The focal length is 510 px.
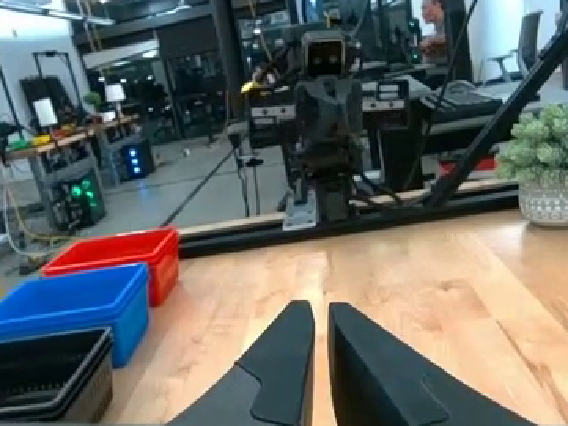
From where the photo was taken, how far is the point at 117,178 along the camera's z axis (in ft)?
16.85

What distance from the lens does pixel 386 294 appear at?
0.55 meters

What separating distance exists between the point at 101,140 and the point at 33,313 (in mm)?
4660

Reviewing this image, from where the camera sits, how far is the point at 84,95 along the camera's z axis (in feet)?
16.40

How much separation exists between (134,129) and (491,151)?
470.7cm

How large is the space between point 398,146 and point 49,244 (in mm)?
4008

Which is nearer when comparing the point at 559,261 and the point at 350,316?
the point at 350,316

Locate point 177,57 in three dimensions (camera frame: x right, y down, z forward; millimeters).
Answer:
(-1000, -1445, 4796)

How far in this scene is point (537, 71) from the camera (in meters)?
0.69

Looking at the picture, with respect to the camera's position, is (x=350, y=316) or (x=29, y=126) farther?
(x=29, y=126)

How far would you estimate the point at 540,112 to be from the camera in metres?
0.64

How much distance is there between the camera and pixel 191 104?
4866 millimetres

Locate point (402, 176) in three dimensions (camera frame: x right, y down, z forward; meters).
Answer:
(0.235, -0.071, 1.033)

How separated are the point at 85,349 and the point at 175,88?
4670 mm

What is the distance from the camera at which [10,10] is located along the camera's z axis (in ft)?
15.28

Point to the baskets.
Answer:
[62,307]

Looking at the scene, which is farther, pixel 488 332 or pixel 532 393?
pixel 488 332

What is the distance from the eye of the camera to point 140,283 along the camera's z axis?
54.7 centimetres
